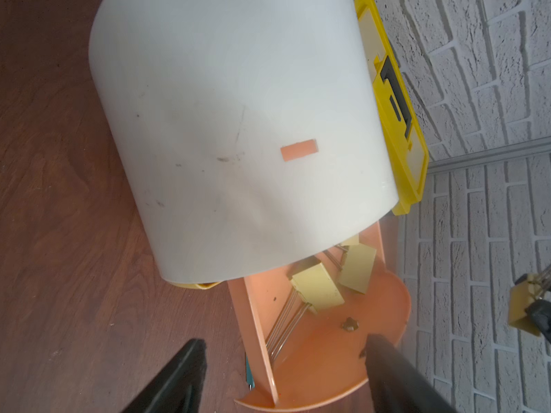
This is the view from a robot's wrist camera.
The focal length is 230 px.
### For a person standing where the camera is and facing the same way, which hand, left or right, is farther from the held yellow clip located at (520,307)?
left

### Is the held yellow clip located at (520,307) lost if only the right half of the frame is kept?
no

